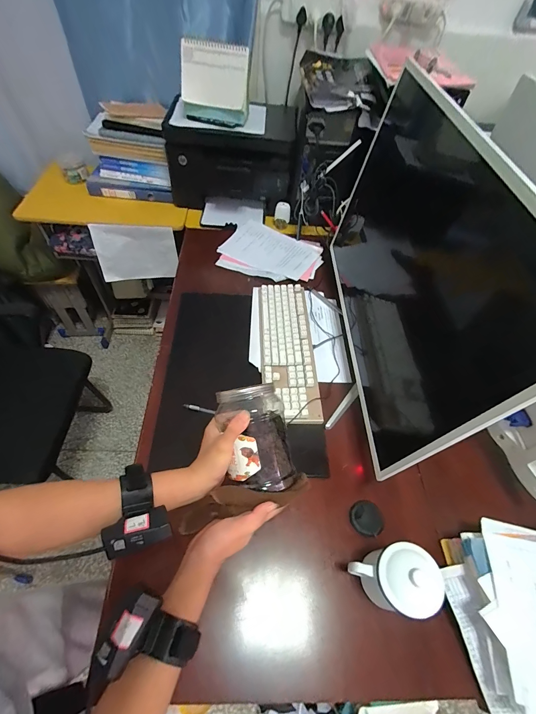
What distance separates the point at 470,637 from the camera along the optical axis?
46.3 centimetres

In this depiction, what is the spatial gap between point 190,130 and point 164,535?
3.729 ft

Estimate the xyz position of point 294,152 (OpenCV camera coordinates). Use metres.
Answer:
(0.076, -0.626, 1.030)

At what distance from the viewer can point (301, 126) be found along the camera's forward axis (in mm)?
967

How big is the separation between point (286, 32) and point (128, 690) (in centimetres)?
157.7

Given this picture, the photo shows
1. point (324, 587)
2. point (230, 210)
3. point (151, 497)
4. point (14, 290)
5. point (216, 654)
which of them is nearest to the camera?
point (151, 497)

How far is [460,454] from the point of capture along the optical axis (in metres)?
0.630

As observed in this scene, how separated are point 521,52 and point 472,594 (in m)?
1.668

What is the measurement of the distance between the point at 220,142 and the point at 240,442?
1.008m

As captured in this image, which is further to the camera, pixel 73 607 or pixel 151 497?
pixel 73 607

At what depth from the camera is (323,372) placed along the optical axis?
0.945 meters

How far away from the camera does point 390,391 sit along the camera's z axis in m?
0.775

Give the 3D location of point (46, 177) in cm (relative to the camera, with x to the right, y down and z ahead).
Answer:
(-81.9, -64.6, 115.6)

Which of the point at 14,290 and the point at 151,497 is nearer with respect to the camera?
the point at 151,497

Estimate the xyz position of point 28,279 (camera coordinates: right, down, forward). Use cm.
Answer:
(-101.4, -31.5, 128.2)

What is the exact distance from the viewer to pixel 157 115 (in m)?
1.020

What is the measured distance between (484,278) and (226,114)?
1.210 meters

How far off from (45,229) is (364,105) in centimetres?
107.7

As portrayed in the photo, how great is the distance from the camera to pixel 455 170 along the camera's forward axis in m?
1.211

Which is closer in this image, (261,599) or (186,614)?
(186,614)

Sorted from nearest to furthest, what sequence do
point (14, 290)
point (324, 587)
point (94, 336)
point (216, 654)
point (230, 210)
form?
point (216, 654) < point (324, 587) < point (230, 210) < point (14, 290) < point (94, 336)

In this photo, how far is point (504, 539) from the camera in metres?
0.508

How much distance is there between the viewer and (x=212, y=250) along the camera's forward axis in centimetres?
103.4
